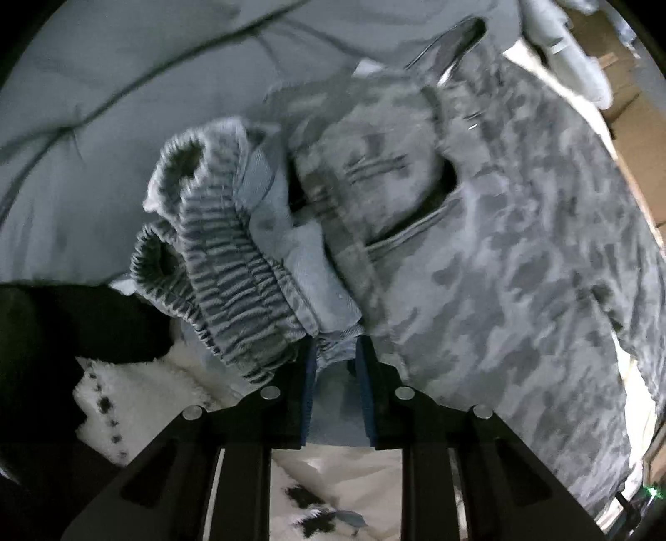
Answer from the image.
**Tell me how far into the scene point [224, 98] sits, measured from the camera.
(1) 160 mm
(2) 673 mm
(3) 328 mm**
1

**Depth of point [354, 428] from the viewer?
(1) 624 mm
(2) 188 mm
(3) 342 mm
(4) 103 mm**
2

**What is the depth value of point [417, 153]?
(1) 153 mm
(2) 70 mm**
1

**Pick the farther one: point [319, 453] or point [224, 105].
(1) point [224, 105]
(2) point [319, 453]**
2

